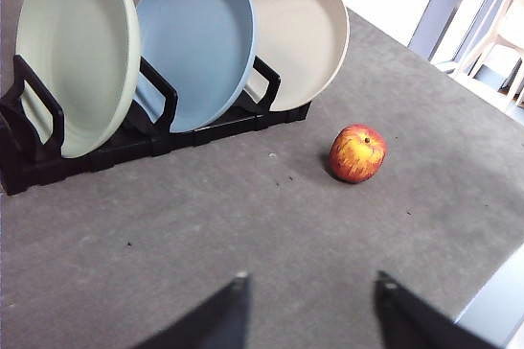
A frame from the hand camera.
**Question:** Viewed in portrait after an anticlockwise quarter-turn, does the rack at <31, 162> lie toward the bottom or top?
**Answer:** bottom

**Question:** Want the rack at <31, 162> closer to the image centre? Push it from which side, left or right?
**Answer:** left

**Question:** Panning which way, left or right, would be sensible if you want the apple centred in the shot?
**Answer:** right

